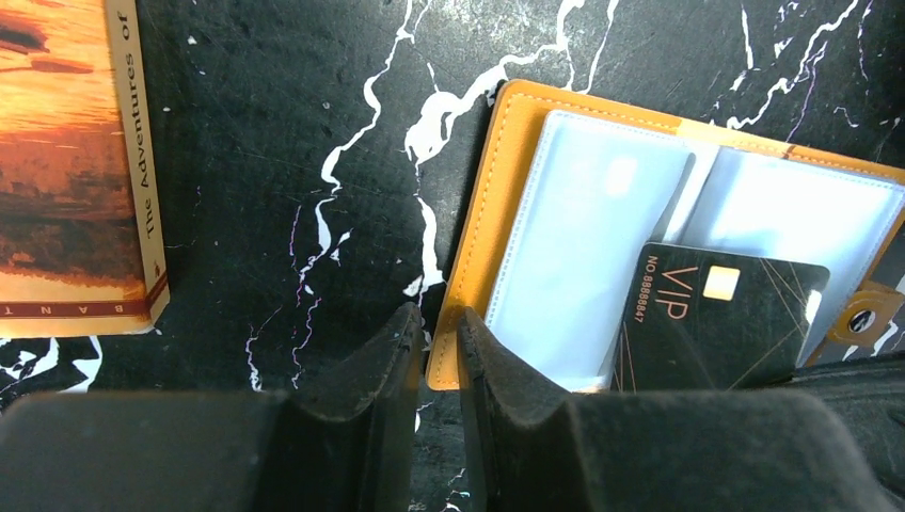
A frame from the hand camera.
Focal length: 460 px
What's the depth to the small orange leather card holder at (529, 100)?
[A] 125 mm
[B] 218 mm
A
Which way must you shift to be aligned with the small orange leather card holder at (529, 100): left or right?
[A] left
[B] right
B
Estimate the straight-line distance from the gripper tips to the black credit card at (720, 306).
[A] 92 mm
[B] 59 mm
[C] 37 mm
A
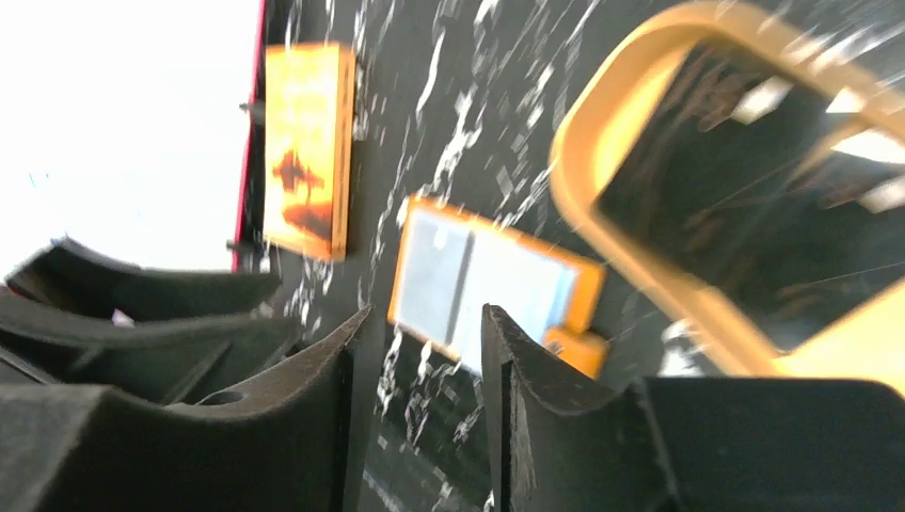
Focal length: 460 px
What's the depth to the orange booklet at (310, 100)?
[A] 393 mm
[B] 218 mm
A
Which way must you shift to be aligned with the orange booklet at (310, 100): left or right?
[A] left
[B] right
A
